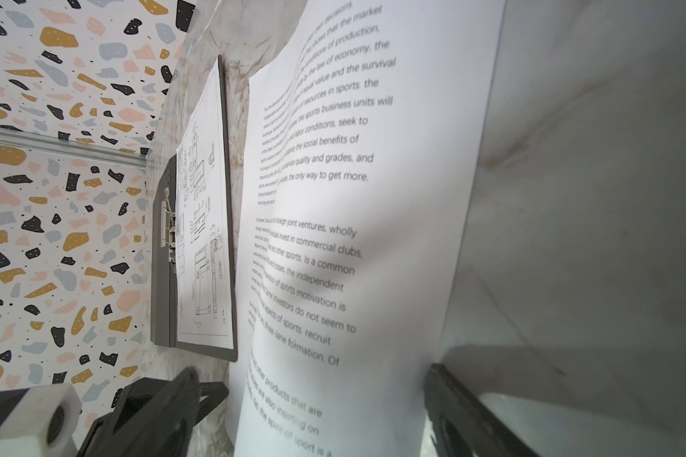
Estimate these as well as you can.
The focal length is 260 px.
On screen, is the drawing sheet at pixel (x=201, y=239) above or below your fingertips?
above
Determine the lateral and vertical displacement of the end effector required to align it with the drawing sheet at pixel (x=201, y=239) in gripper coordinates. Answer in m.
left 0.136m, down 0.067m
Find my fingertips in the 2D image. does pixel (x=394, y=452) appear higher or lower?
lower
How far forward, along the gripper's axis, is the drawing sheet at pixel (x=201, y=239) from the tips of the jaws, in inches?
8.8in
